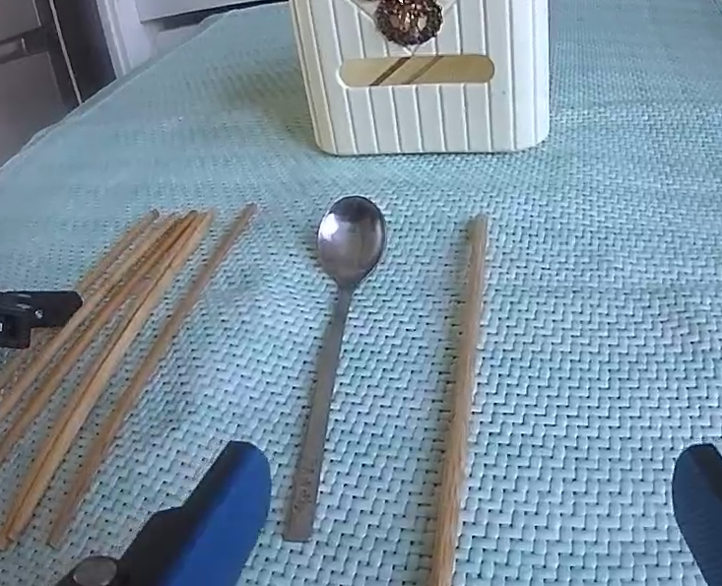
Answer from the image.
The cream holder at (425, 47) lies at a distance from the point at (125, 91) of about 17.9 inches.
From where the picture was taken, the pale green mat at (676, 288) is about 9.9 inches away.
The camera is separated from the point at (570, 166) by 13.5 inches.
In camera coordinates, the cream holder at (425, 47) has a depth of 13.4 inches.
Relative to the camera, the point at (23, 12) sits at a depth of 36.8 inches.
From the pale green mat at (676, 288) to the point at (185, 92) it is 20.3 inches.
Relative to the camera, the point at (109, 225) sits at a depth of 15.7 inches.
